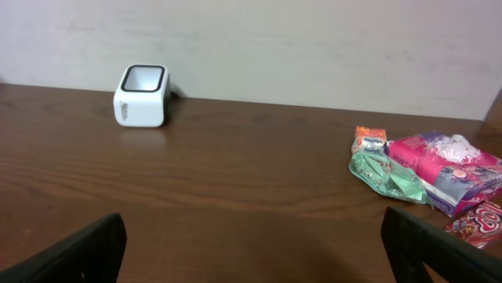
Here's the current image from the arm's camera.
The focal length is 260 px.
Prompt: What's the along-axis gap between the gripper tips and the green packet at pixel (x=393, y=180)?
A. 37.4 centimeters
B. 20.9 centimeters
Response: B. 20.9 centimeters

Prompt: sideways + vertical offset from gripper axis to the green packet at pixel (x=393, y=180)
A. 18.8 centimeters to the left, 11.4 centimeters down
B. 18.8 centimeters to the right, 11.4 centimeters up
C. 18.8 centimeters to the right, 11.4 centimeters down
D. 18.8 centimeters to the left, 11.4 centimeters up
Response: C. 18.8 centimeters to the right, 11.4 centimeters down

